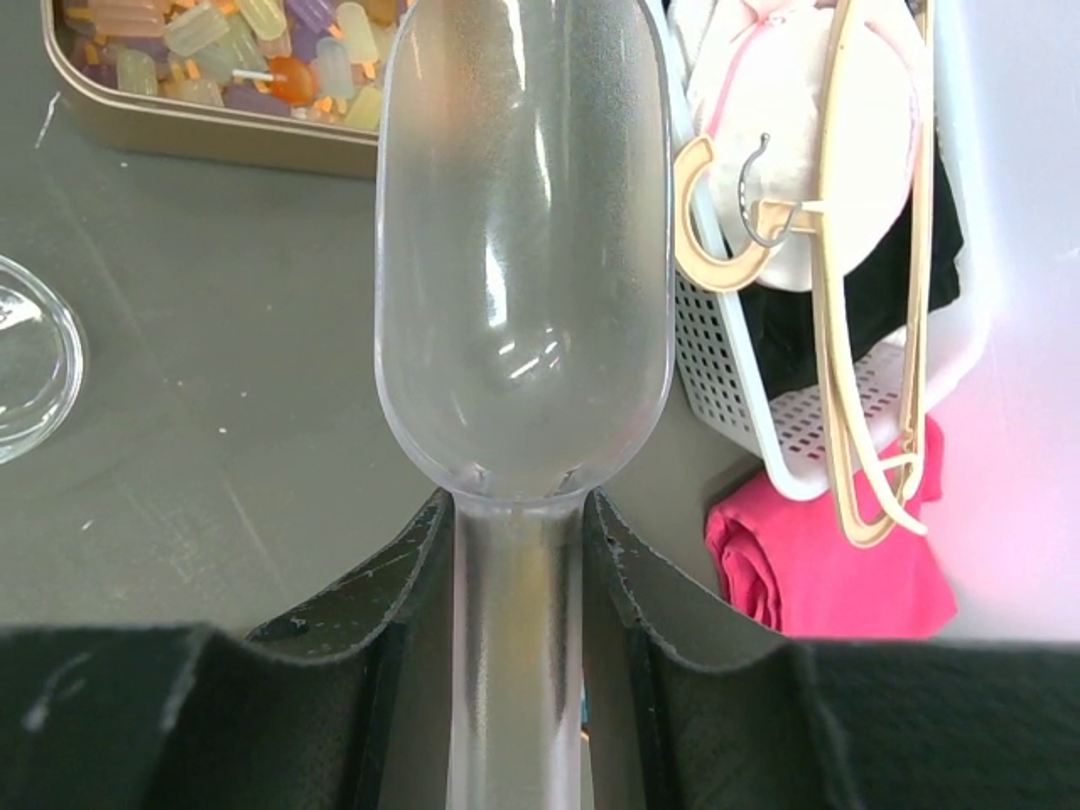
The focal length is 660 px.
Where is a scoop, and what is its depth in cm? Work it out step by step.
Position in the image: (527, 328)
Edge pixels: (383, 405), (662, 405)
Size in the image = 662 - 383 = 279 px
Physical size: about 5.5 cm
Depth = focal length * physical size / size in the image = 660 * 5.5 / 279 = 13.0 cm
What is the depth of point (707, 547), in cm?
51.4
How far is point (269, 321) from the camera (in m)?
0.336
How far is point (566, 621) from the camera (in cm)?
12.6
